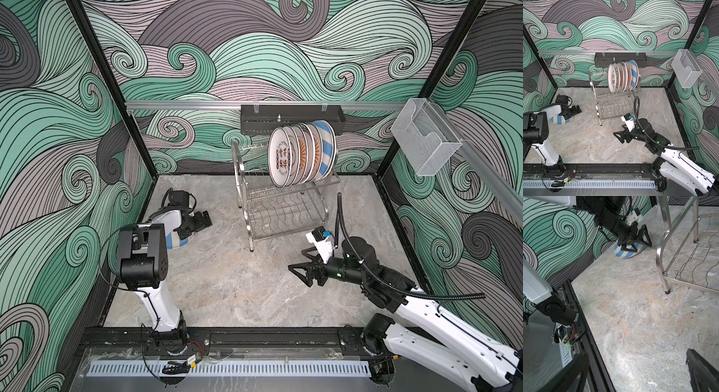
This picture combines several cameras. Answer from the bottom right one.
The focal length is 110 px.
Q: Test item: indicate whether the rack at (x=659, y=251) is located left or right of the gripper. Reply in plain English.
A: Aligning the TCP with the rack at (x=659, y=251) requires a shift to the right.
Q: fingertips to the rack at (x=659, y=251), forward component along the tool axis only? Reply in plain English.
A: The fingertips would draw level with the rack at (x=659, y=251) after a forward move of 0.208 metres.
